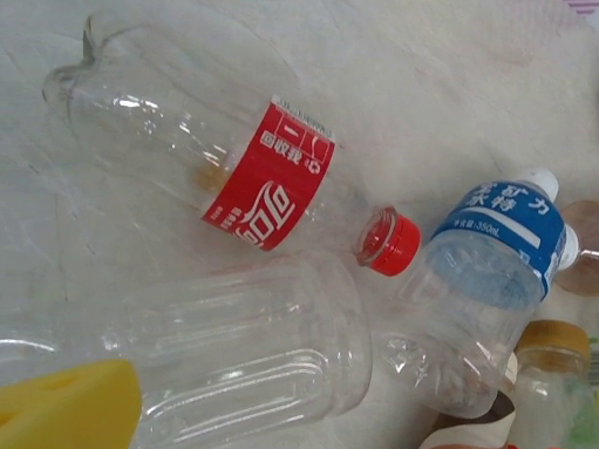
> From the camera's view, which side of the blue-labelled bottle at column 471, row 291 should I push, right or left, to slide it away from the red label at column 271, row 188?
left
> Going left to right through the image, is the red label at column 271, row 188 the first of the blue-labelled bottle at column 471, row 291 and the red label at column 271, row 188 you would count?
yes
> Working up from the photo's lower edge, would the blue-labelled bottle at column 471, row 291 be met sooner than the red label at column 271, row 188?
yes
